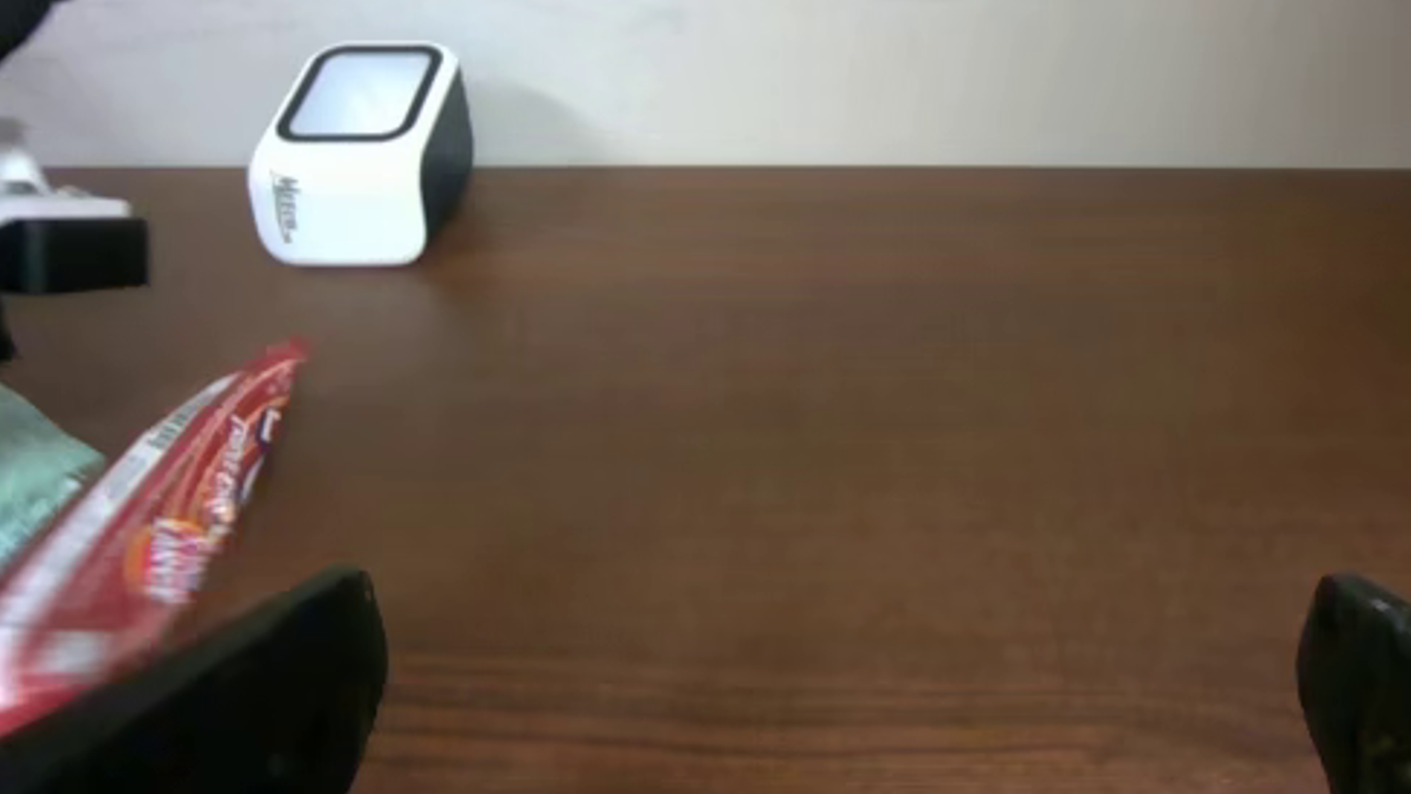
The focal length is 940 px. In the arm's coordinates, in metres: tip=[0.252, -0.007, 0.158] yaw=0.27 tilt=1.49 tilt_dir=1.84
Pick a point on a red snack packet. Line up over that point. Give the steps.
Red snack packet: at (82, 607)
Where the gripper would land: below the picture
Gap right in the picture ≈ -0.235 m
Gap up in the picture ≈ 0.134 m
Picture right, in the arm's axes = (cos(yaw), sin(yaw)) = (cos(0.27), sin(0.27)) = (0.964, 0.267)
Picture up, in the arm's axes = (-sin(yaw), cos(yaw)) = (-0.267, 0.964)
Move = gap right * picture right + gap up * picture up = -0.235 * (0.964, 0.267) + 0.134 * (-0.267, 0.964) = (-0.262, 0.066) m
New position = tip + move = (0.252, -0.007) + (-0.262, 0.066) = (-0.010, 0.059) m
Distance to move = sqrt((-0.262)^2 + 0.066^2) = 0.270 m
Lined up already (within 0.02 m)? 0.270 >= 0.02, so no
